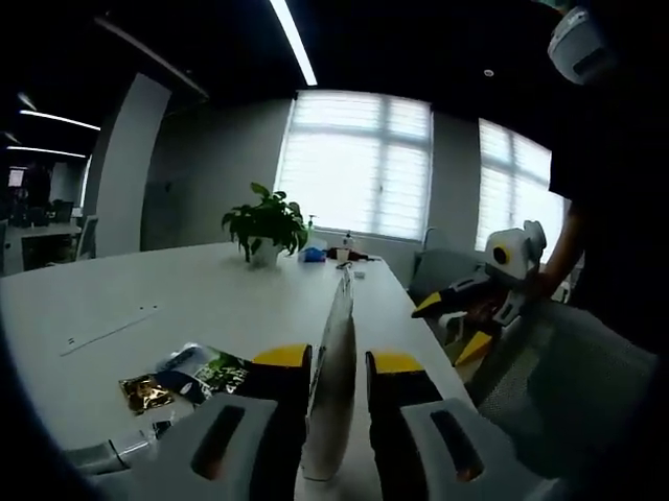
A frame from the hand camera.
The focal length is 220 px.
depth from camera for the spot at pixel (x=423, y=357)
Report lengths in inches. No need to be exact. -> Estimated at 14 inches.
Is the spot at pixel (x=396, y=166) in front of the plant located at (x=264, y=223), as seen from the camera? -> No.
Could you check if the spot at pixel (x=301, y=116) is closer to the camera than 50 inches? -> No.
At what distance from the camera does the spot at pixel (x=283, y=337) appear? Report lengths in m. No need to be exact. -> It's roughly 0.37 meters from the lens.
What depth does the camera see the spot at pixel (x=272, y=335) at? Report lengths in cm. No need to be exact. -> 37 centimeters, roughly.
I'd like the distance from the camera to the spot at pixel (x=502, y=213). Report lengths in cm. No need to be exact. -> About 220 centimeters from the camera.
